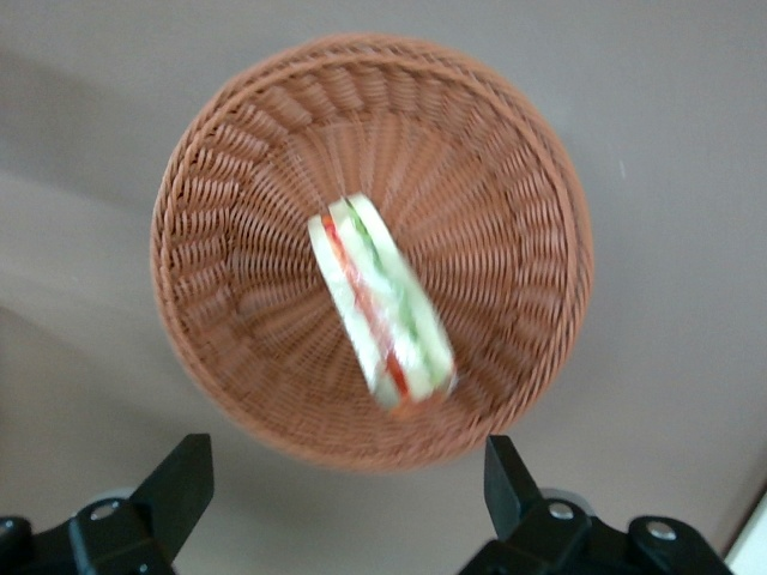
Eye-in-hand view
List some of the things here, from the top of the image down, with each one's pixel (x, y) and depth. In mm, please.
- brown wicker basket: [484, 201], 334 mm
- wrapped sandwich: [404, 352], 255 mm

